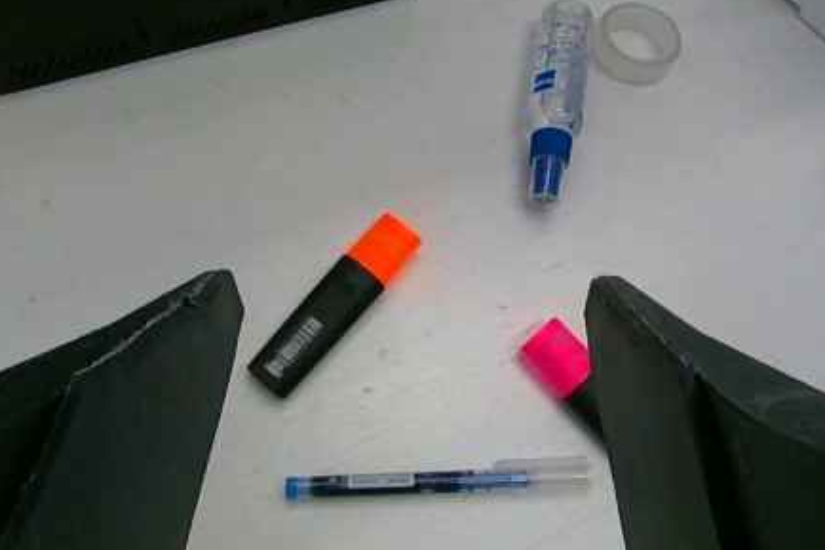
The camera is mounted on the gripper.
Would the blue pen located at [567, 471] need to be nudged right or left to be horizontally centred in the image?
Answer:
left
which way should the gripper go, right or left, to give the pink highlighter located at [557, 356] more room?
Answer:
left
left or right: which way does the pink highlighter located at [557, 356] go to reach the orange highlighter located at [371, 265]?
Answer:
left
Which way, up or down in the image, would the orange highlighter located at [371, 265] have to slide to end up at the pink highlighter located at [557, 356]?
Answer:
down
